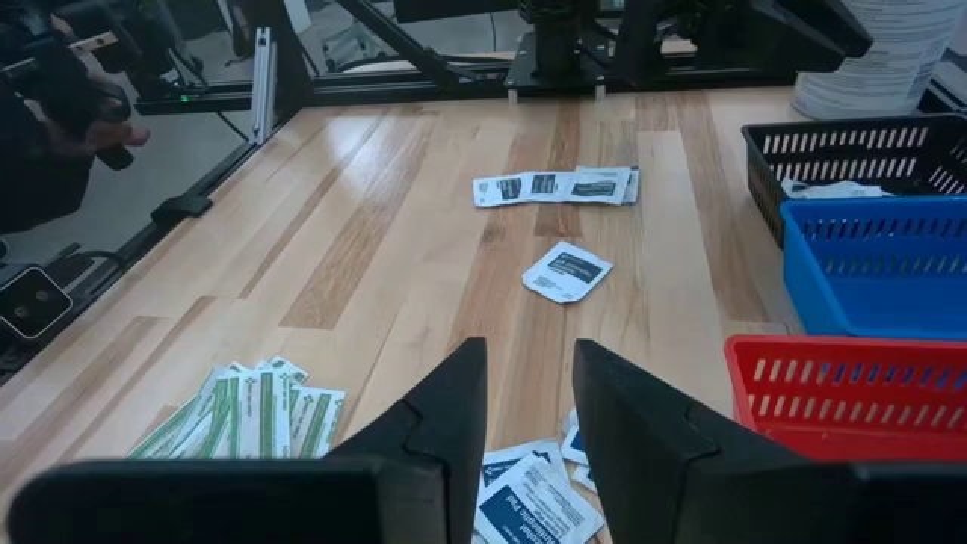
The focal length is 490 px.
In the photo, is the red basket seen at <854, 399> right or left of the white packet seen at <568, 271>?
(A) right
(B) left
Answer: (A) right
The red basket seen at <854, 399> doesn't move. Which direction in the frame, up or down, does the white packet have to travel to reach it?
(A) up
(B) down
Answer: (B) down
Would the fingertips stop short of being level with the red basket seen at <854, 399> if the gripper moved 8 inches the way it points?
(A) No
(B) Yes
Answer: (A) No
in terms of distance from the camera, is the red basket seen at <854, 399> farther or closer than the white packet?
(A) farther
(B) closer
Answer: (B) closer
